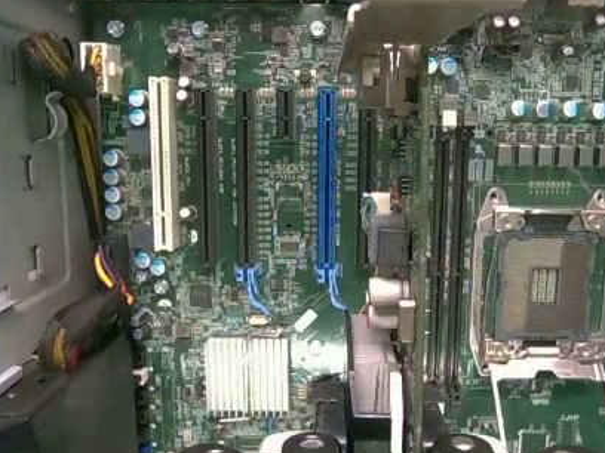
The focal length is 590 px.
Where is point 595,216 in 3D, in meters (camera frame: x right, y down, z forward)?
(0.152, -0.005, 0.293)

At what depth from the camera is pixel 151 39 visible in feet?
0.974

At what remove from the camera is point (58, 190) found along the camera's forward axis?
0.912ft

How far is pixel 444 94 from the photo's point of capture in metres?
0.293

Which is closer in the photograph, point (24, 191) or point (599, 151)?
point (24, 191)

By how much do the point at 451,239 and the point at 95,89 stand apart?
18.5 cm

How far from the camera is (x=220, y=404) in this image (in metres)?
0.318

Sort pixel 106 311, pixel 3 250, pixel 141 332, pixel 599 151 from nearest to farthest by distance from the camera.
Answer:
pixel 3 250
pixel 106 311
pixel 599 151
pixel 141 332

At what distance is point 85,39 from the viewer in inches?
11.80

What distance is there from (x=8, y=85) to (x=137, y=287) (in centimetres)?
12.2

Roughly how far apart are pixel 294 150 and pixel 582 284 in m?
0.168

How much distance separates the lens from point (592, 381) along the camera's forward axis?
0.309 metres

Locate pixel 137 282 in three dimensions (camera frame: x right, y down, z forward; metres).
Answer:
(-0.084, 0.029, 0.305)

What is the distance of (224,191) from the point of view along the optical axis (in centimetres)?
30.5

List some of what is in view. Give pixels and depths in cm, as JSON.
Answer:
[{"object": "small finned heatsink", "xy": [246, 376], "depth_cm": 31.7}, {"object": "open CPU socket", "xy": [544, 282], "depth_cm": 30.3}, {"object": "gpu", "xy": [372, 415], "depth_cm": 12.3}]

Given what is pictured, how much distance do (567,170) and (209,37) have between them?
0.639 feet

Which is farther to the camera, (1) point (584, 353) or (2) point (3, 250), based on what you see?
(1) point (584, 353)

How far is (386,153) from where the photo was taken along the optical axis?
0.974ft
